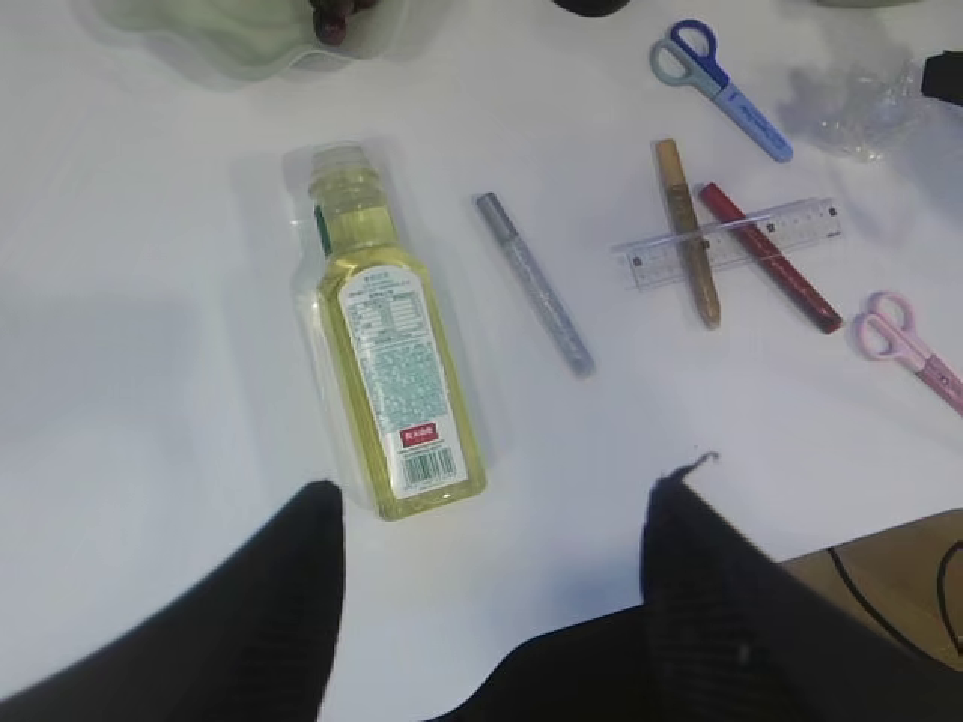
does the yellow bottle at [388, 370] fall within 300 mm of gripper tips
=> yes
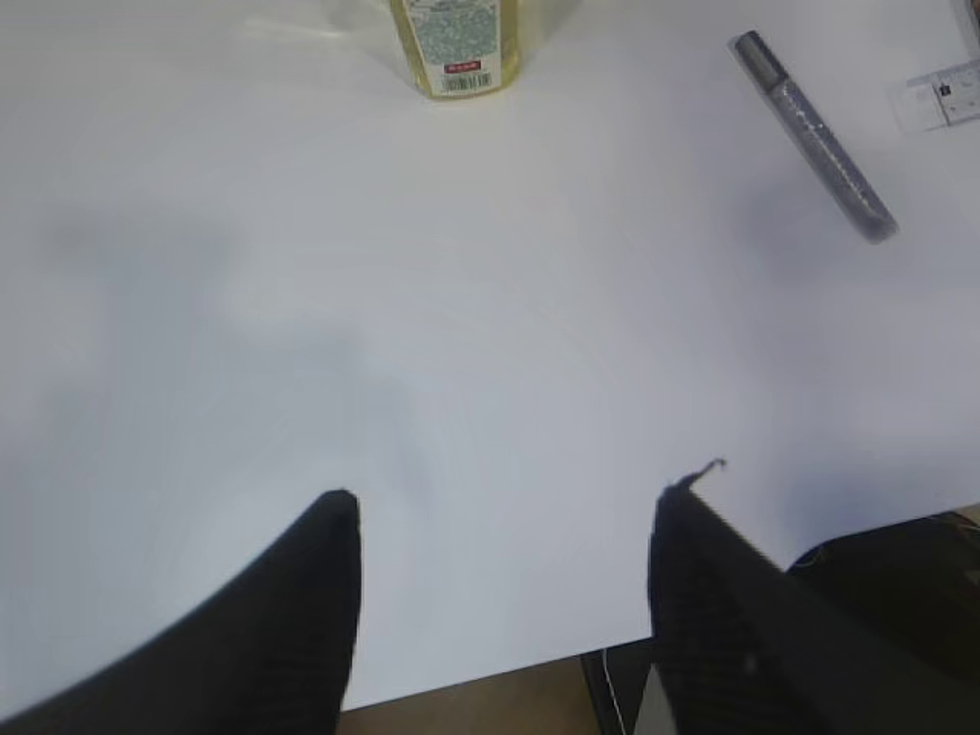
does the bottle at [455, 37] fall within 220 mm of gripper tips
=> no
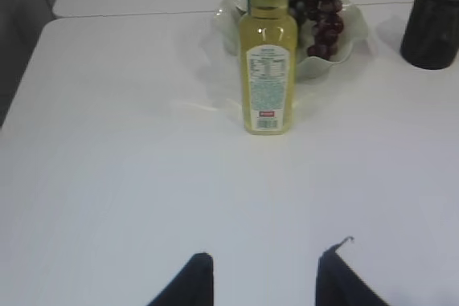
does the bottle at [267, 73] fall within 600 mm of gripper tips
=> yes
